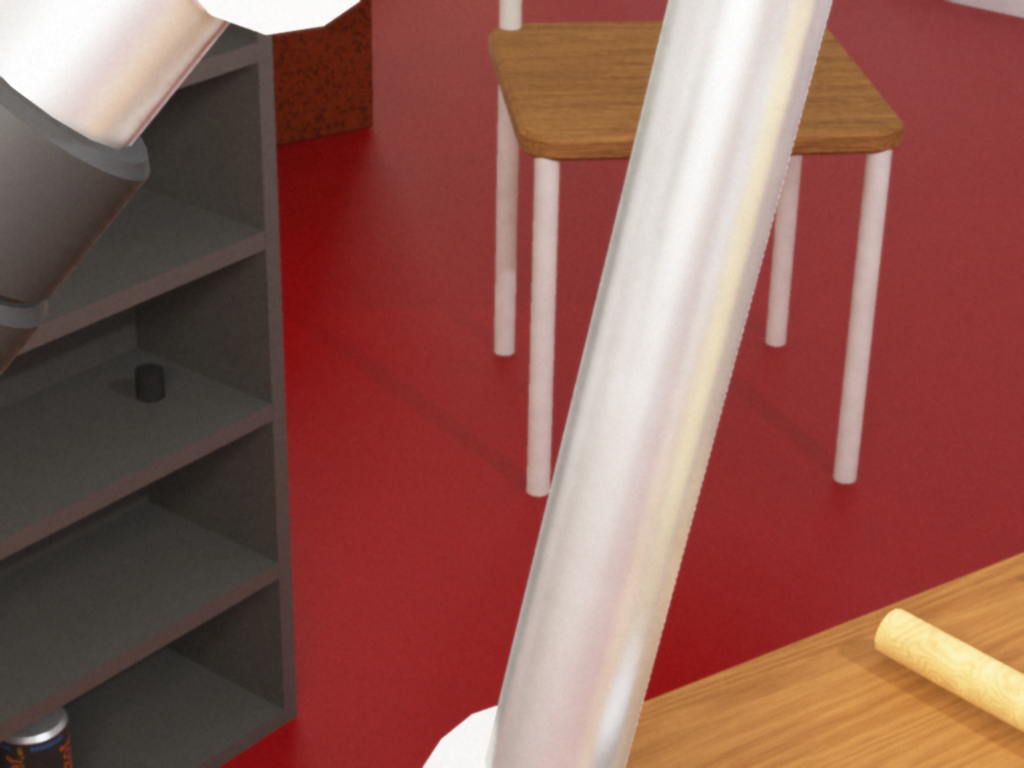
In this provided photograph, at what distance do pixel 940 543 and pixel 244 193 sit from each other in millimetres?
1000

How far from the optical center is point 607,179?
3396 mm

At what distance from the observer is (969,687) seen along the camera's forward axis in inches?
39.49

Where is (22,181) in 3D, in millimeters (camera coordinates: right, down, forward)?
(-114, -47, 479)

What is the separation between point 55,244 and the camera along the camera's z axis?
49.5 centimetres

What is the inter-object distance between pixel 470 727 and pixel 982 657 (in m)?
0.340

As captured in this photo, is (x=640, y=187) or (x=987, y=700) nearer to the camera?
(x=640, y=187)

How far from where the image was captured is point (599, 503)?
70.1 cm

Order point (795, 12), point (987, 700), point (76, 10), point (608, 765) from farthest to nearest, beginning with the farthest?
point (987, 700), point (608, 765), point (795, 12), point (76, 10)

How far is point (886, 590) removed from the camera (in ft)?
7.560

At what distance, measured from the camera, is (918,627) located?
1031mm

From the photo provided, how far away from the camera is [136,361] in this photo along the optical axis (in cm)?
197.1

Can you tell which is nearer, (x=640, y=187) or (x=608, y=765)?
(x=640, y=187)

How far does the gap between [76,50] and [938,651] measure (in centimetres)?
65.8

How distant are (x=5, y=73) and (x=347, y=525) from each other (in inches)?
76.56

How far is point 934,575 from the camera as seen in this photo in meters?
2.334

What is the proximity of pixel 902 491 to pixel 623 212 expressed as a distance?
6.168 feet

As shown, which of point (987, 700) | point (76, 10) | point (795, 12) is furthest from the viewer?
point (987, 700)

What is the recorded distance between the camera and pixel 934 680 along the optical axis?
3.348 ft

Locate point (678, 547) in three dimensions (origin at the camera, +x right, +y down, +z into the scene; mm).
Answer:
(58, 57, 716)

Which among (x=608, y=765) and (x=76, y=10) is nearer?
(x=76, y=10)

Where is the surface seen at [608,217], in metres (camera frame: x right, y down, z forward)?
(0.153, -0.263, 3.251)

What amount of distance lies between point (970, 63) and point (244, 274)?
2.447 m
